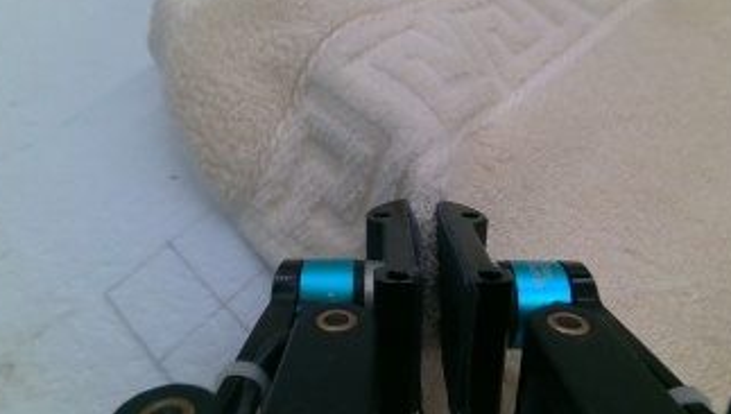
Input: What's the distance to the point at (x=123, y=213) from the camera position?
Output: 13.5 cm.
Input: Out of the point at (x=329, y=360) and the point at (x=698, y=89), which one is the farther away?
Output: The point at (x=698, y=89).
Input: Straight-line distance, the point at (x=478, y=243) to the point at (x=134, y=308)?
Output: 8.7 cm.
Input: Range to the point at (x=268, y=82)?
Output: 12.1 cm.
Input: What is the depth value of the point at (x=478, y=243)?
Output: 8.7 cm.
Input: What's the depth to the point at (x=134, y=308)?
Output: 12.1 cm.
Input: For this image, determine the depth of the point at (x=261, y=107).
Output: 11.9 cm.
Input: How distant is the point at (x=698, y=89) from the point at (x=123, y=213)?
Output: 17.3 cm.
